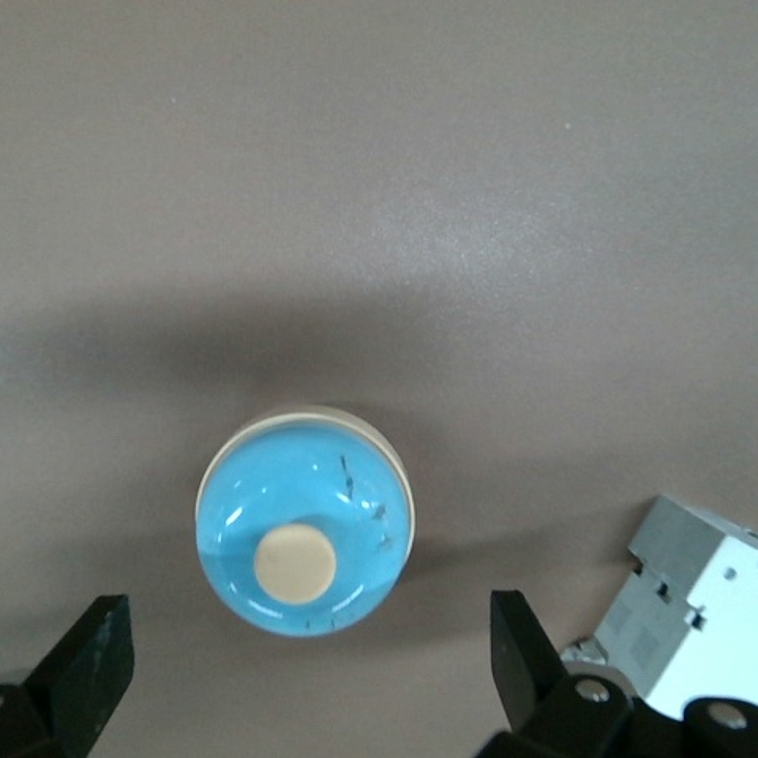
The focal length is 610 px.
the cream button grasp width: 2.0 cm
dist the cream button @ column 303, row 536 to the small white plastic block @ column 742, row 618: 11.5 cm
